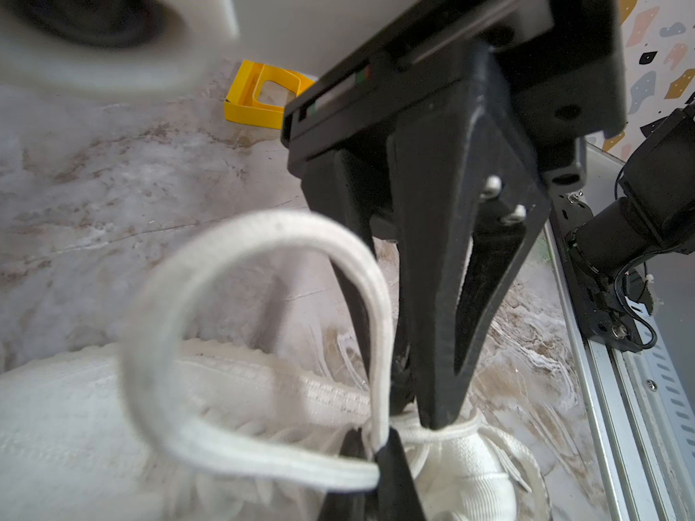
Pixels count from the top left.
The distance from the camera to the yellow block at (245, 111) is 255 mm.
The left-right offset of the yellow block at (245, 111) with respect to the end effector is 108 mm to the left.
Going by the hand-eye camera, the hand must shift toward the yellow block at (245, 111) up.
